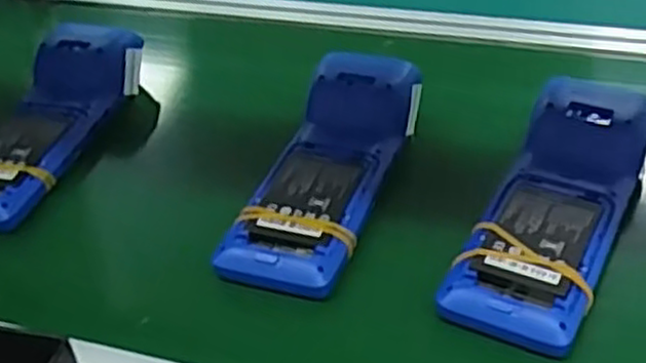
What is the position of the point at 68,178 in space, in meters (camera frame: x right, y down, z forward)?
(-0.203, -0.002, 0.631)

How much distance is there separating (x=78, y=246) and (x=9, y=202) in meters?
0.43

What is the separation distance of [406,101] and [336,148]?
63mm

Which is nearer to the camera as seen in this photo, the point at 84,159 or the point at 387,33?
the point at 84,159

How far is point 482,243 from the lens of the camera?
48.5 centimetres

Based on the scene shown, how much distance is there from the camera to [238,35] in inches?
47.17

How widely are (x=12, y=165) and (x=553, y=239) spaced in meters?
0.39

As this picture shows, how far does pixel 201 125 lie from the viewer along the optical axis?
1.19 m

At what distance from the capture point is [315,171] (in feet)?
1.79

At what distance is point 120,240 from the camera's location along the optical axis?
3.419 feet

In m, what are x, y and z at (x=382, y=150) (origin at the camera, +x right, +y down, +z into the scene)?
(0.044, -0.023, 0.569)

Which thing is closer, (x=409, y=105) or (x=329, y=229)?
(x=329, y=229)

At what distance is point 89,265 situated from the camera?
3.285 ft

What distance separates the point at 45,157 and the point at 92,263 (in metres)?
0.43

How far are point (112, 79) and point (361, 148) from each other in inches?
8.97

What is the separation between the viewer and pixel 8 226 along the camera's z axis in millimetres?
567

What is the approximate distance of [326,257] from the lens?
1.604ft

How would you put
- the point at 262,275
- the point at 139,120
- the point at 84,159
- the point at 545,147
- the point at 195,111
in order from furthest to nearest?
the point at 195,111, the point at 139,120, the point at 84,159, the point at 545,147, the point at 262,275

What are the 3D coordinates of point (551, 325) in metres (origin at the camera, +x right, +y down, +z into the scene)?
(0.125, 0.079, 0.426)

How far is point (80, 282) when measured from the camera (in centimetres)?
100.9

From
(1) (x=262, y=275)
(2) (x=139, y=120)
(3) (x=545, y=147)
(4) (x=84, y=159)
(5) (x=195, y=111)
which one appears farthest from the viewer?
(5) (x=195, y=111)

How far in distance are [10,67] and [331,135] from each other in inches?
15.41

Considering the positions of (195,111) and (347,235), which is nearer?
(347,235)
